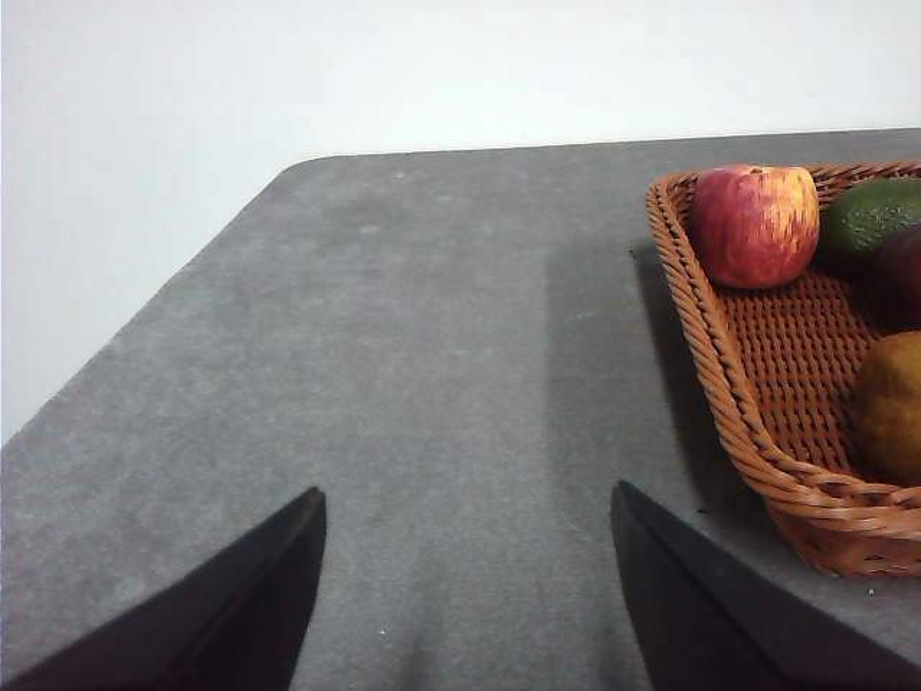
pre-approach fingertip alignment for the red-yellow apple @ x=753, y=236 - 15.1 cm to the right, 0.2 cm up
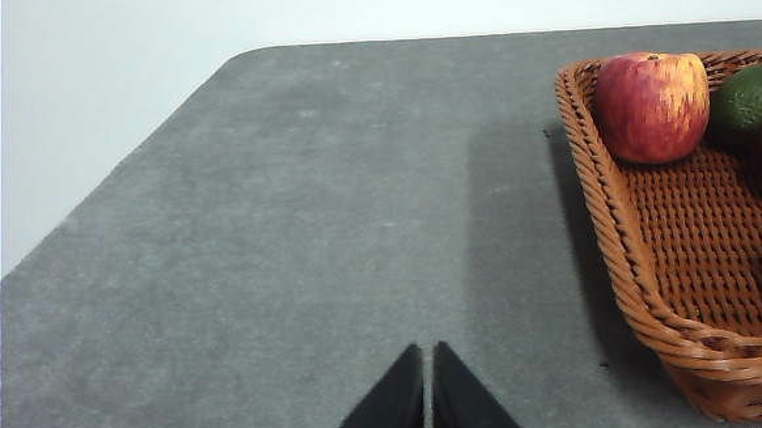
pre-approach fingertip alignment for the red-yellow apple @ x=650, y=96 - 13.1 cm to the right, 1.4 cm up
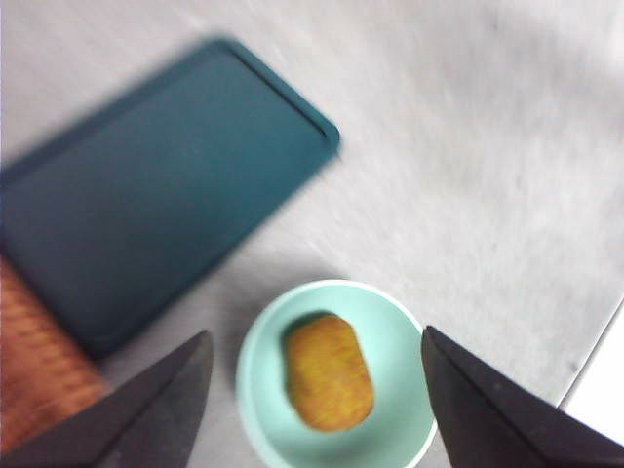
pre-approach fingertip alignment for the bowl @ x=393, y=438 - 4.5 cm to the right, 14.7 cm down
